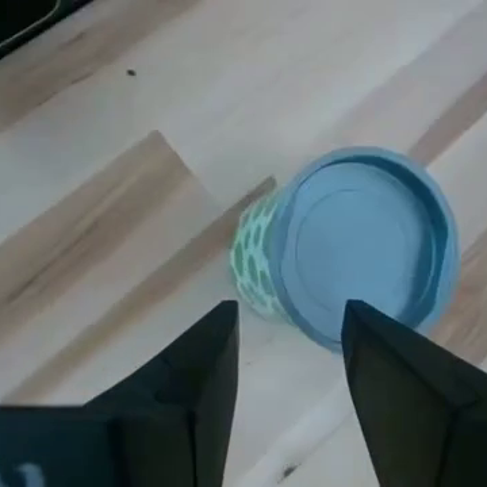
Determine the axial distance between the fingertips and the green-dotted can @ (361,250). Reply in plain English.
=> Moving straight along its axis, the tool tip reaches the level of the green-dotted can @ (361,250) after 33 mm.
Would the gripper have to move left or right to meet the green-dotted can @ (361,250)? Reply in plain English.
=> The lateral correction needed for the green-dotted can @ (361,250) is to the right.
